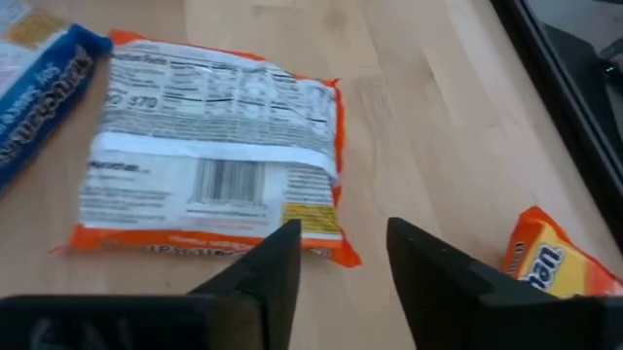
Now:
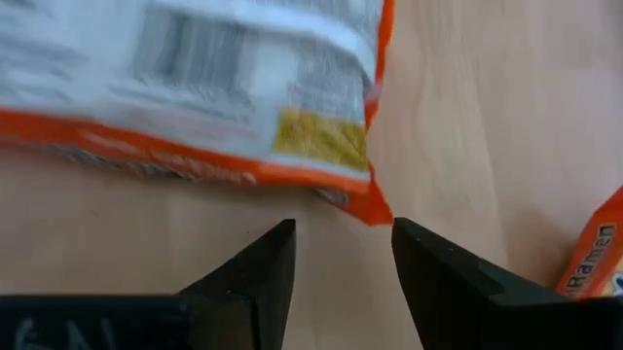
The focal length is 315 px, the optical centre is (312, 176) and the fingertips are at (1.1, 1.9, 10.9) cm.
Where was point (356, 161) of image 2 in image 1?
[332, 228]
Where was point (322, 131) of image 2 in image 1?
[308, 214]
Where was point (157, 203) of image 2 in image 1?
[208, 271]
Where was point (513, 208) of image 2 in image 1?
[454, 235]
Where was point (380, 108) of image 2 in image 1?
[343, 190]
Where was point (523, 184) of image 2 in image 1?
[459, 217]
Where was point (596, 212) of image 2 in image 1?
[513, 233]
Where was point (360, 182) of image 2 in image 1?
[336, 241]
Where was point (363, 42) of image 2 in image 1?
[325, 157]
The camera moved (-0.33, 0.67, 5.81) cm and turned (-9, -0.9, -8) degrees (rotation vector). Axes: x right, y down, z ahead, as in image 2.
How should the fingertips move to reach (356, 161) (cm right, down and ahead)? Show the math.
In image 1: (332, 228)
Lens distortion: small, but the parallax is too slight for a reliable depth
Estimated depth ≈ 9.1 cm
Right of the camera = (x - centre x) · depth / focal length = (356 - 312) · 9.1 / 315 = 1.3 cm
Down from the camera = (y - centre y) · depth / focal length = (161 - 176) · 9.1 / 315 = -0.4 cm
Offset = (right, down, depth) - fingertips = (1.3, -0.4, 9.1) - (1.1, 1.9, 10.9) = (0.2, -2.3, -1.8) cm
Would the fingertips close on that exact spot? no
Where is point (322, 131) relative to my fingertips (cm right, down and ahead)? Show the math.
In image 1: (308, 214)
Lens distortion: small
Without the rotation = (308, 214) rotated by (9, 0.9, 8) degrees = (311, 164)
Shift in y = 164 - 131 = 33 px
Pixels from centre = 164 - 176 = -12 px
Depth = (focal length · move down - pixels from centre · move ahead) / shift = (315 · 0.67 - (-12) · 5.81) / 33 = (211.05 - (-69.72)) / 33 = 280.77 / 33 = 8.5 cm
Right of the camera = (x - centre x) · depth / focal length = (322 - 312) · 8.5 / 315 = 0.3 cm
Down from the camera = (y - centre y) · depth / focal length = (131 - 176) · 8.5 / 315 = -1.2 cm
Offset = (right, down, depth) - fingertips = (0.3, -1.2, 8.5) - (1.1, 1.9, 10.9) = (-0.8, -3.1, -2.4) cm
Would the fingertips close on that exact spot? no
